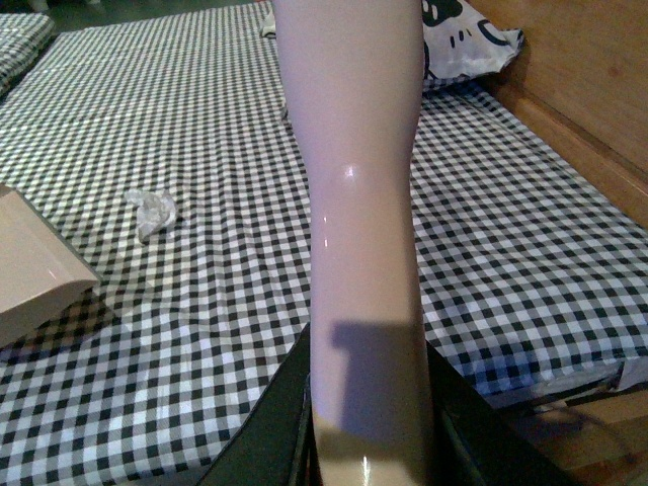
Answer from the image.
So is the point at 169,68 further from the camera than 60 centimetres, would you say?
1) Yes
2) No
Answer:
1
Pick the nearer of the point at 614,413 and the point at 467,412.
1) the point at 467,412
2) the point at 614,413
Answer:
1
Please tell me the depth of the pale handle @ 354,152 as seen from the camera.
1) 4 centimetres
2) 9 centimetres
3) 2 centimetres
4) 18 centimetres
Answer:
2
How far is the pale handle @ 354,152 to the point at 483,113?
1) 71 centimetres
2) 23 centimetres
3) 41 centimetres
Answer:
1
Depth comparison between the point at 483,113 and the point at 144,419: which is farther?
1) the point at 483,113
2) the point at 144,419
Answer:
1
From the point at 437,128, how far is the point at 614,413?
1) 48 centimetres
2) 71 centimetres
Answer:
1
